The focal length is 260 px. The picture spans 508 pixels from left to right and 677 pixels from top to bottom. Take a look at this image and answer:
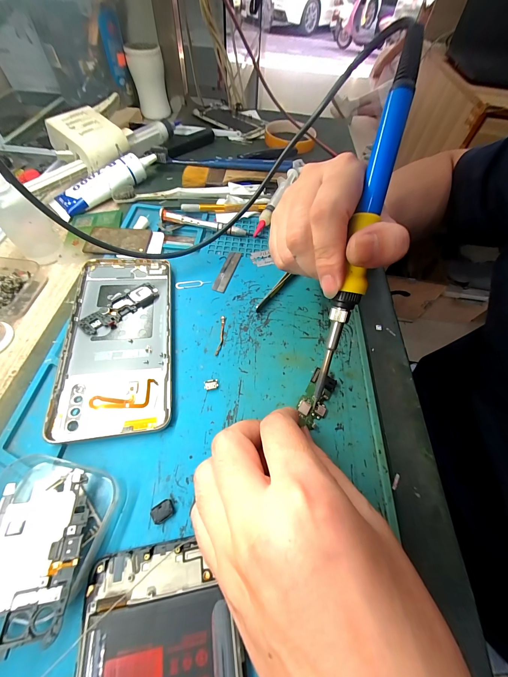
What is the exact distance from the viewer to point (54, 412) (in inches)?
6.62

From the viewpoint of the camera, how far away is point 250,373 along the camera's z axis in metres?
0.201

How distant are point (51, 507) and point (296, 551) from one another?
0.132 metres

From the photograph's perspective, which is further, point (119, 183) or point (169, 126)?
point (169, 126)

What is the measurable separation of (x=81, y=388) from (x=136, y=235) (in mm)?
165

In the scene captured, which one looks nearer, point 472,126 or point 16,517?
point 16,517

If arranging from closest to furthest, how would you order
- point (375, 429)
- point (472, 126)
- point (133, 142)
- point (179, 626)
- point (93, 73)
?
point (179, 626)
point (375, 429)
point (133, 142)
point (93, 73)
point (472, 126)

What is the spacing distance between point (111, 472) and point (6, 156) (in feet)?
1.420

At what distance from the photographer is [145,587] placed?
13.0 cm

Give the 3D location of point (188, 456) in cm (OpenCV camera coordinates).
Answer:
(-4.3, 7.6, 16.8)

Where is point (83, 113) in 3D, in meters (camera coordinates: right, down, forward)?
(-0.202, -0.267, 0.307)

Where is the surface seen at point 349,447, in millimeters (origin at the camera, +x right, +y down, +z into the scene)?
(65, 74, 176)

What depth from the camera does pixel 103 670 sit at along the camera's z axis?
0.112 meters

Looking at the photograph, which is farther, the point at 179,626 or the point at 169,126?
the point at 169,126

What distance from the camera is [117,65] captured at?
0.388m

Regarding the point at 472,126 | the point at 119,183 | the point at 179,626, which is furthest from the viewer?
the point at 472,126

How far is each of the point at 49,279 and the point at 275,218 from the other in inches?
8.71

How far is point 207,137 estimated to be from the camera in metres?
0.401

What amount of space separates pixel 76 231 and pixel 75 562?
20.8 centimetres

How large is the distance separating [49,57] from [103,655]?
2.135 ft

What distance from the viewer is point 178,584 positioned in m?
0.132

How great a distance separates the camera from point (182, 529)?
0.148 metres

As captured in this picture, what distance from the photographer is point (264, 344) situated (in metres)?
0.216
